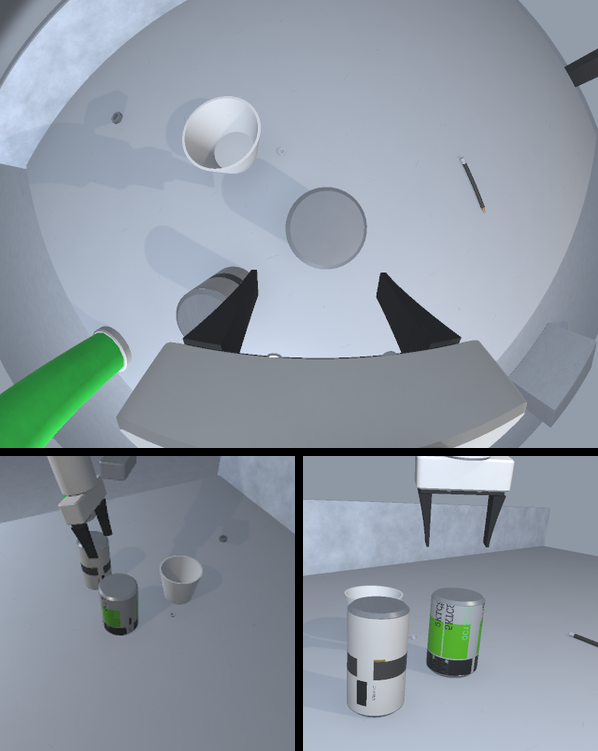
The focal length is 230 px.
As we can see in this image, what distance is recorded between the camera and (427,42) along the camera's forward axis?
32.1 centimetres

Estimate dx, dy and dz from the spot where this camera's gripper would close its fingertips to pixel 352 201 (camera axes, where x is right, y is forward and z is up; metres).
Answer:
(0.036, 0.073, 0.055)

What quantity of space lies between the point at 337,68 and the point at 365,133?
121mm

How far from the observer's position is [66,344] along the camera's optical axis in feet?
2.858

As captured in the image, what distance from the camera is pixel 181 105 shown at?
0.304 metres

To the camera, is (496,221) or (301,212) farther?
(496,221)

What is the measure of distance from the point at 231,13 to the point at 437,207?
20.34 inches

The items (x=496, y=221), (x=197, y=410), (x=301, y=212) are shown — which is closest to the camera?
(x=197, y=410)

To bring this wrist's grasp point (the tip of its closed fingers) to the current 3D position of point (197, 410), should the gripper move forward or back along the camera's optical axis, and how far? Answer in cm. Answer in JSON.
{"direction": "back", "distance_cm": 9.4}

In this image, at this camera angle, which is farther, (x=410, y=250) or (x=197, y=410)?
(x=410, y=250)

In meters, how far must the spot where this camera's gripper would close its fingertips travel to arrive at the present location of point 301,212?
0.085

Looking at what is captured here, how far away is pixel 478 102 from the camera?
325 mm

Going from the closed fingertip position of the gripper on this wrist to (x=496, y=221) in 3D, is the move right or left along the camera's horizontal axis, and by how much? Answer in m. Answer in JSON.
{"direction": "right", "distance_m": 0.352}

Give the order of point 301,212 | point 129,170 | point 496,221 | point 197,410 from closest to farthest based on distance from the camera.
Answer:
1. point 197,410
2. point 301,212
3. point 129,170
4. point 496,221

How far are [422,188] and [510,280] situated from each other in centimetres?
29.7

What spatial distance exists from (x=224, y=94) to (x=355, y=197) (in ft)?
0.820

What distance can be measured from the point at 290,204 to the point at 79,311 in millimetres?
470

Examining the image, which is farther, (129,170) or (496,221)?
(496,221)

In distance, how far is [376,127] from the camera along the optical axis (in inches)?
12.42

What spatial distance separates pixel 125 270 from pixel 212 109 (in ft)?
0.931

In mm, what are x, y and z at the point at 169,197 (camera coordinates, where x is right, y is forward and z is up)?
(-189, 304, 39)

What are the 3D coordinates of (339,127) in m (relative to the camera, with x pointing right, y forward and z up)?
(0.058, 0.313, 0.138)

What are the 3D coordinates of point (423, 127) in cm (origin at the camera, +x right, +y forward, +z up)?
(20.2, 31.9, 15.6)

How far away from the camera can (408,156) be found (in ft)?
1.041

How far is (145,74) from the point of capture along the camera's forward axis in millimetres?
300

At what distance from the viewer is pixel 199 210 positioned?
30.6 cm

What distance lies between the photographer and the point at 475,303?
0.323 meters
